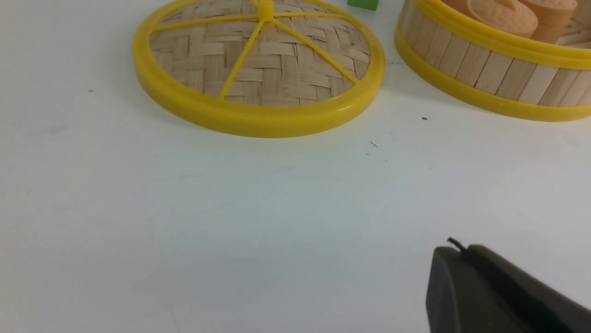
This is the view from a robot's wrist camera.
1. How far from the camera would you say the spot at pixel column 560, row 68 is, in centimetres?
Approximately 35.7 cm.
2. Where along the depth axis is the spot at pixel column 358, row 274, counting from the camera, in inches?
Approximately 10.0 in.
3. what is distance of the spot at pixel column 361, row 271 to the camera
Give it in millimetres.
Approximately 256 mm.
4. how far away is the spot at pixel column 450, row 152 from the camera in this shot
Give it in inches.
Approximately 13.7 in.
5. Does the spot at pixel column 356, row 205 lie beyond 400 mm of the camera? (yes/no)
No.
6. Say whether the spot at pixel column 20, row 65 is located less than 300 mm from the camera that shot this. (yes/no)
No.
